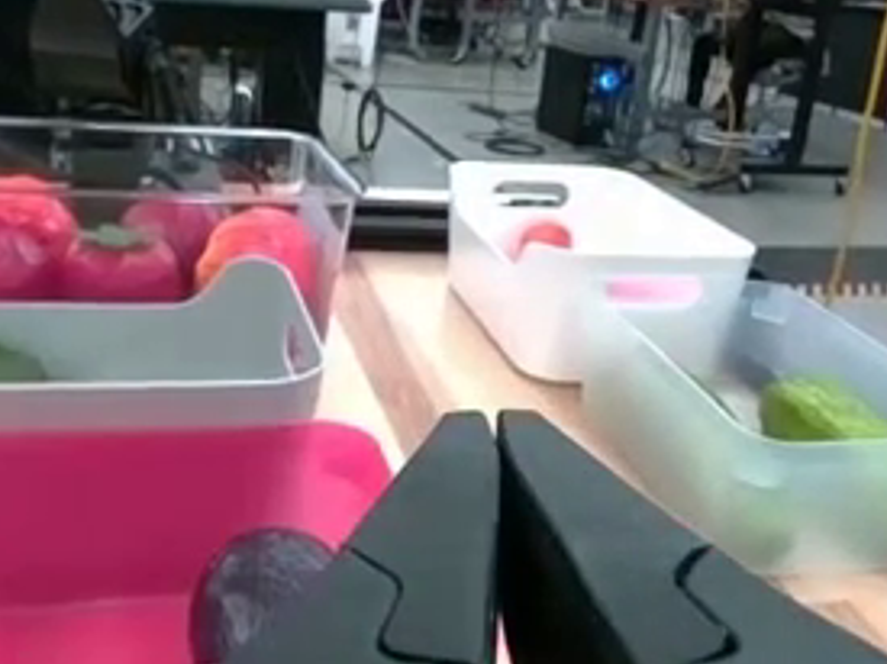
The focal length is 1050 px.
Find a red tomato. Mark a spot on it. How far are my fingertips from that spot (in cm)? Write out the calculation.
Where the fingertips would meet: pixel (498, 464), depth ≈ 10.9 cm
Red tomato: pixel (117, 265), depth ≈ 55.5 cm
Forward = object depth − fingertip depth = 55.5 − 10.9 = 44.6 cm
Right of the fingertips ≈ -15.8 cm
Down from the fingertips ≈ -2.9 cm
Straight-line distance = √(forward² + right² + down²) = √(44.6² + (-15.8)² + (-2.9)²) = 47.4 cm
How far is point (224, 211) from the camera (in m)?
0.557
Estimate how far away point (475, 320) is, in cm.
70.3
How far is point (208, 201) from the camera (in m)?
0.554
